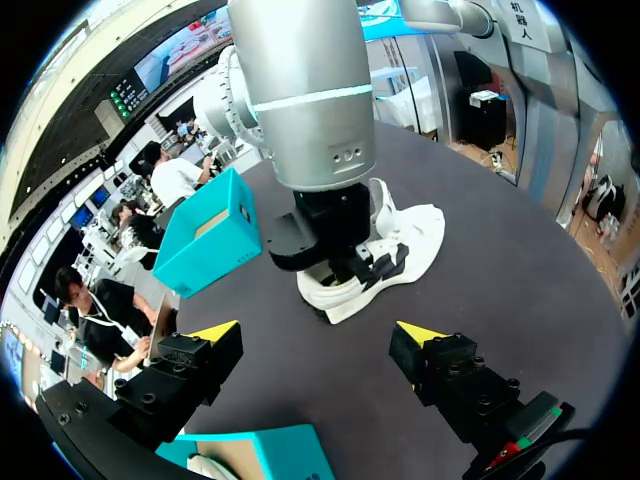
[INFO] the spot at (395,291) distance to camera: 13.3 inches
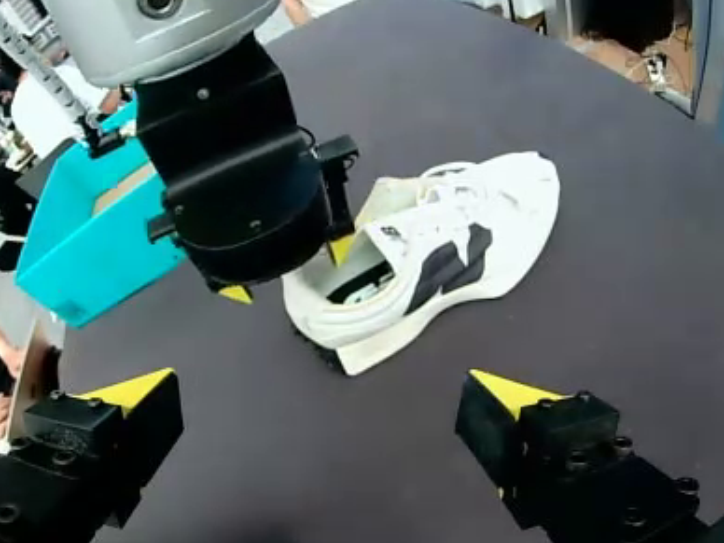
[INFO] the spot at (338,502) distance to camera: 11.6 inches
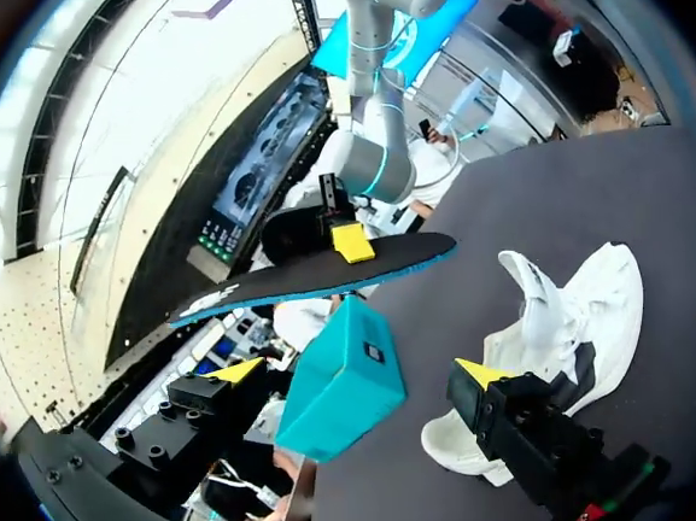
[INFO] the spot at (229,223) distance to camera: 254.7 inches
